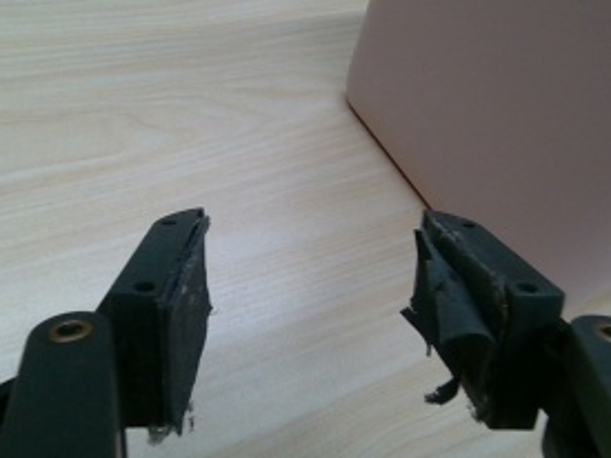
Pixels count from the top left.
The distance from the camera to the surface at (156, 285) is 0.073 m.
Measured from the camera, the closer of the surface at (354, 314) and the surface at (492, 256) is the surface at (492, 256).
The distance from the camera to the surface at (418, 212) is 0.211 m.
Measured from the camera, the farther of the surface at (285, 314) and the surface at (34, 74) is the surface at (34, 74).
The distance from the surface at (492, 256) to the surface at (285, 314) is 0.093 m.
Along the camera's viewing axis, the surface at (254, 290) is 0.170 m out.
